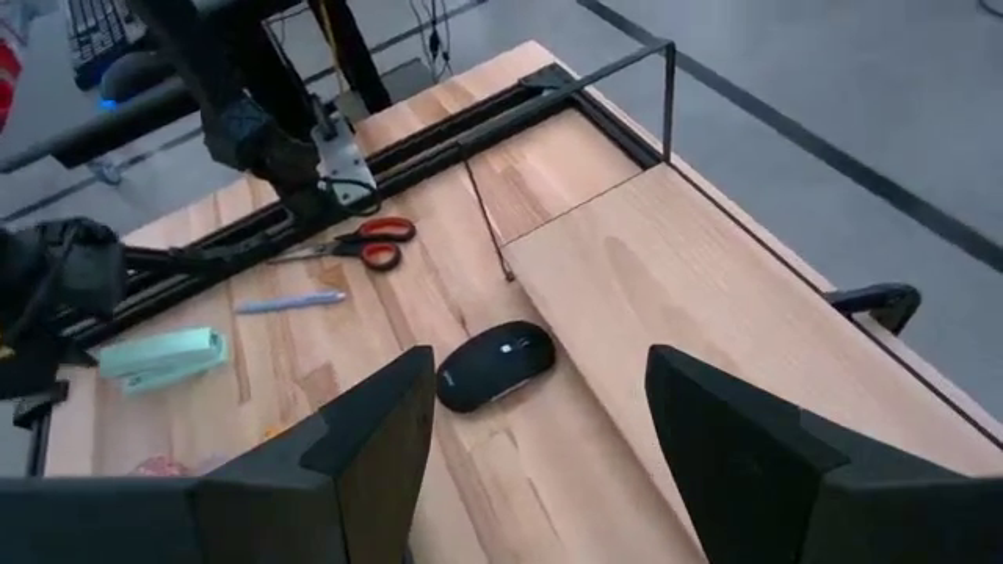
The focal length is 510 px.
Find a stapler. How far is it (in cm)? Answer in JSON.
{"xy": [157, 359], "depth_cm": 53.8}
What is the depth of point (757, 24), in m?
2.158
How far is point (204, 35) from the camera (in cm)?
47.0
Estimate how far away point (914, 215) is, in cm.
144.6
